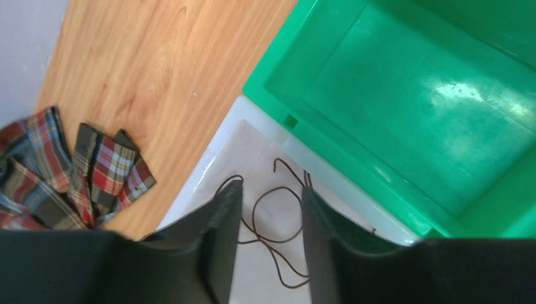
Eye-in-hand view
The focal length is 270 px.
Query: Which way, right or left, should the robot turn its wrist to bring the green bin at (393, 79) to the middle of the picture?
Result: right
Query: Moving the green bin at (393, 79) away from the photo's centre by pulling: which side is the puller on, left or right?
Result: right
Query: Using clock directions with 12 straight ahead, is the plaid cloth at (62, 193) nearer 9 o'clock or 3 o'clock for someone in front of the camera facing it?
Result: 3 o'clock
